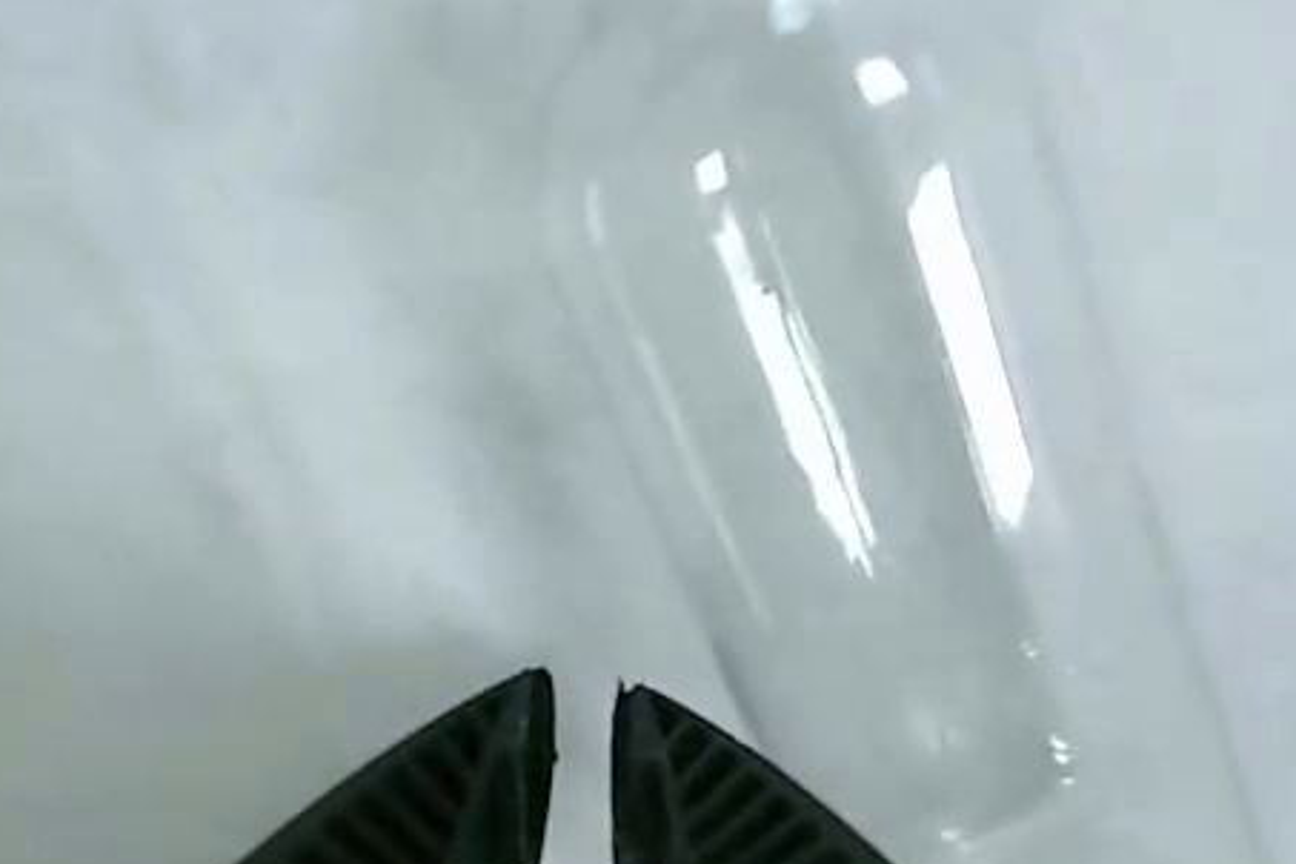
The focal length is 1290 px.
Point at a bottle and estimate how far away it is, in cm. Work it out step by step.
Location: (813, 233)
Endpoints: (670, 548), (1123, 437)
Size in pixels = √((1123 - 670)² + (548 - 437)²) = 466 px
True size ≈ 5.4 cm
Depth = focal length · true size / size in pixels = 1290 · 5.4 / 466 = 14.9 cm
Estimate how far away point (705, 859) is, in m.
0.107
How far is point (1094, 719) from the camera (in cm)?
16.2
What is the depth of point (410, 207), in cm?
13.2
